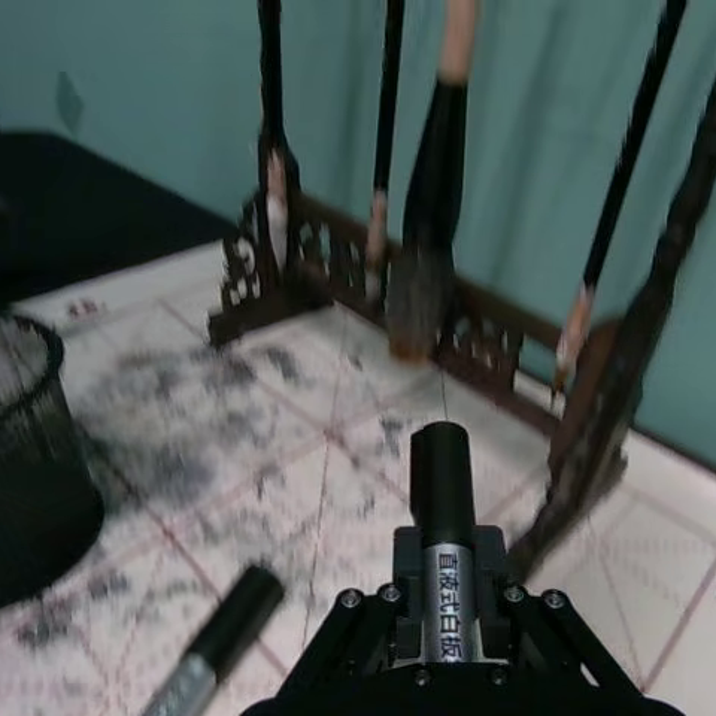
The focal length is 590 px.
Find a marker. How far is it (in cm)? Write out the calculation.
Pixel: (218, 651)
Opposite edges: (194, 635), (235, 663)
Apparent size = sqrt((235 - 194)^2 + (663 - 635)^2) = 50 px
Physical size: about 1.9 cm
Depth = focal length * physical size / apparent size = 590 * 1.9 / 50 = 22.4 cm
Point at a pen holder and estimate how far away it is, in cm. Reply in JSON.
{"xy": [5, 479], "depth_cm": 21.1}
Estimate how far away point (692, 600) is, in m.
0.273
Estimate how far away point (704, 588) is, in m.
0.279
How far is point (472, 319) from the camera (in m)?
0.295
